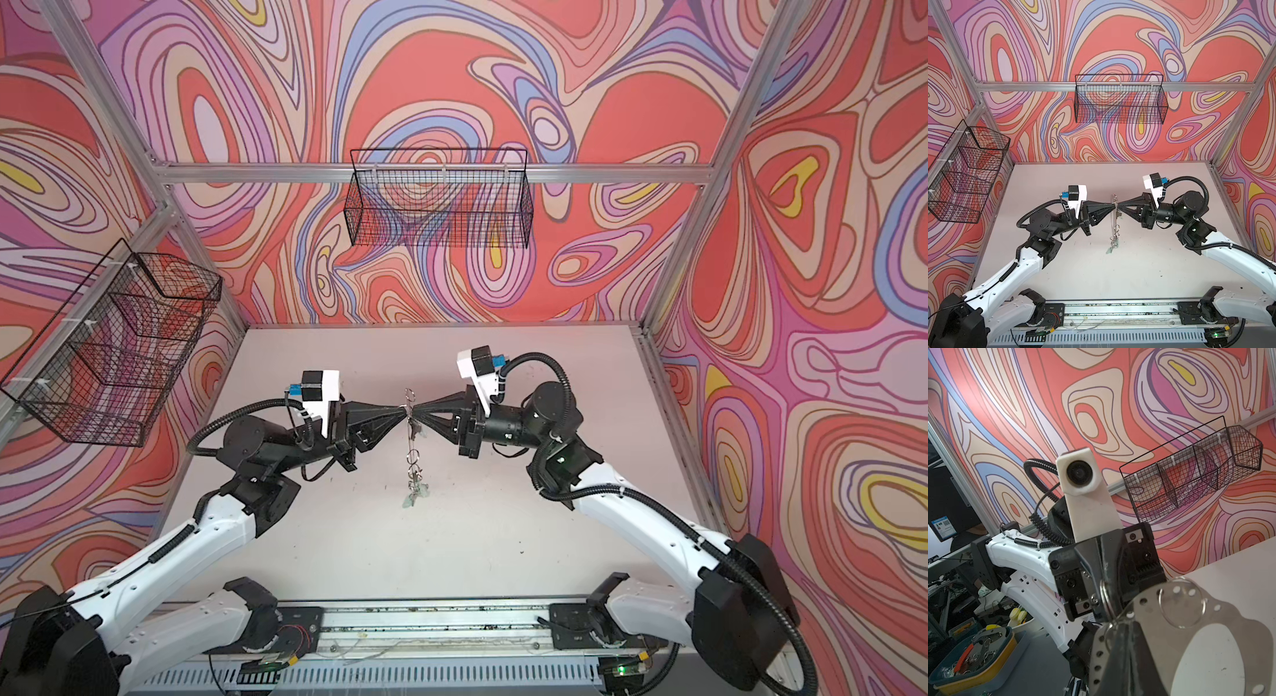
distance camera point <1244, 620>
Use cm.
9.0
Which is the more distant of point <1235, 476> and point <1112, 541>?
point <1235, 476>
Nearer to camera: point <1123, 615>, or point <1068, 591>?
point <1123, 615>
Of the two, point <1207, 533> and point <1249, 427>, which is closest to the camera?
point <1249, 427>
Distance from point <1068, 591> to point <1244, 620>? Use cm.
14.5
